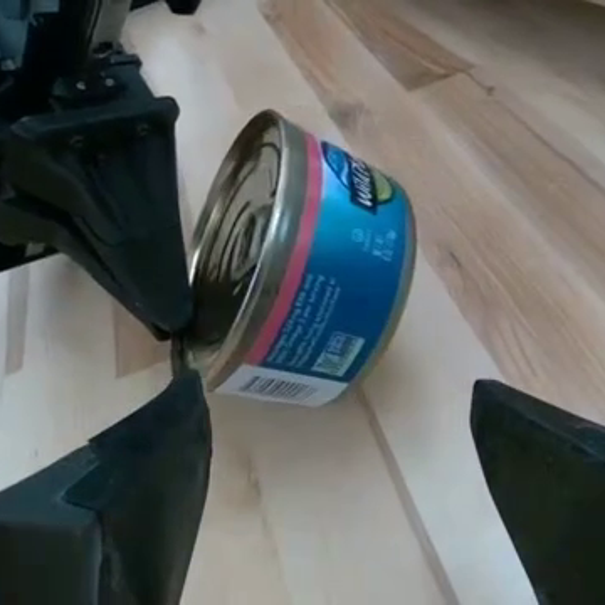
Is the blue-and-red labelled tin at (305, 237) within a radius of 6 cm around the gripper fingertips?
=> yes
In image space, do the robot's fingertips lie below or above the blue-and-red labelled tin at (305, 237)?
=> below
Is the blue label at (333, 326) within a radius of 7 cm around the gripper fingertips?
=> yes
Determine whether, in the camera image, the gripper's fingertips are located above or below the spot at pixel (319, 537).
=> above
